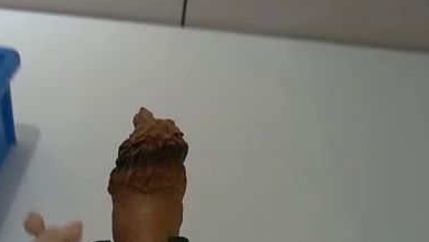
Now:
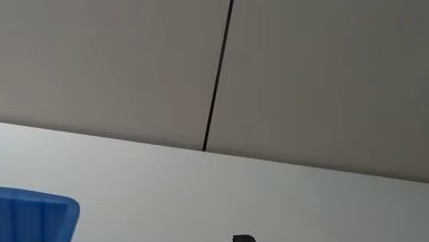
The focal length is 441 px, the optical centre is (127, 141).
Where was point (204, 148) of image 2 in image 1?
[182, 23]
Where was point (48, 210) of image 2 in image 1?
out of view
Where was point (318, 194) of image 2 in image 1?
[302, 64]
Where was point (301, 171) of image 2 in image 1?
[287, 43]
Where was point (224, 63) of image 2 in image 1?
out of view
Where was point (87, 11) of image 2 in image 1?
out of view
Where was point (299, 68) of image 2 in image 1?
out of view
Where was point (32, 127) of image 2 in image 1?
out of view
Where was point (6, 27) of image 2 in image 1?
out of view
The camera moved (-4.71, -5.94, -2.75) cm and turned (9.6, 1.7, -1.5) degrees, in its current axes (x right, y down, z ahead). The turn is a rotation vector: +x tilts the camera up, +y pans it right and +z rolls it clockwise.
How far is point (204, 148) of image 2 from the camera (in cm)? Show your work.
In image 1: (182, 23)
Lens distortion: small
With the camera's turn undone = (182, 23) rotated by (-9.6, -1.7, 1.5) degrees = (169, 101)
Disparity in y = 101 − 148 = -47 px
Pixels from centre = 101 − 141 = -40 px
Depth = (focal length × move down − pixels from centre × move ahead) ÷ disparity = (441 × (-5.94) − (-40) × (-2.75)) ÷ (-47) = (-2619.54 − 110) ÷ (-47) = -2729.54 ÷ (-47) = 58.1 cm
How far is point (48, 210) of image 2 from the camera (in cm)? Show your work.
In image 1: out of view, so can't triangulate
Depth by eye ≈ 34.2 cm
